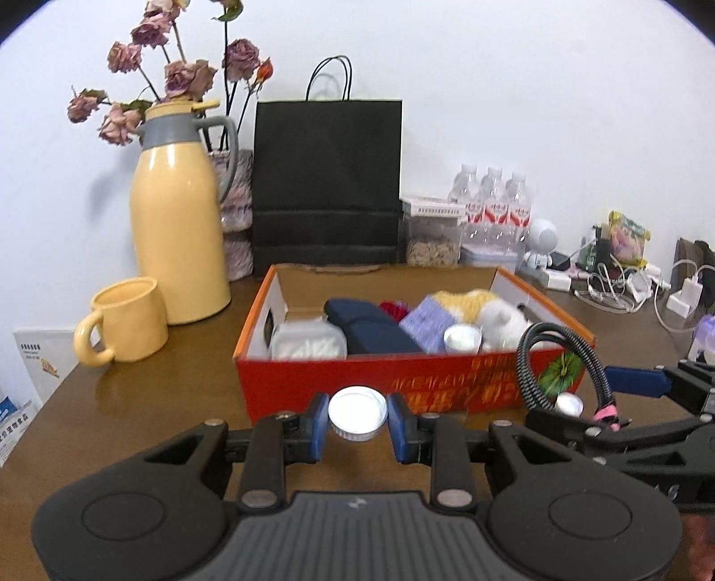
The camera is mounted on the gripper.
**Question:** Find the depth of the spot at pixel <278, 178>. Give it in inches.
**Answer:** 20.2 inches

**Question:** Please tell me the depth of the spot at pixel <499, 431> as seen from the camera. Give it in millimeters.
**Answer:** 89 millimeters

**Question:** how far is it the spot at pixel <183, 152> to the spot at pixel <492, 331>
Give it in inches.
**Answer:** 17.3 inches

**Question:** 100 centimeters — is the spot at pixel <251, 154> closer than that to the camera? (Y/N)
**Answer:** Y

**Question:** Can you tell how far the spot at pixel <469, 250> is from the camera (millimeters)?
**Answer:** 593 millimeters

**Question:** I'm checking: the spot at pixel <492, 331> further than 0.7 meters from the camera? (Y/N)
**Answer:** N

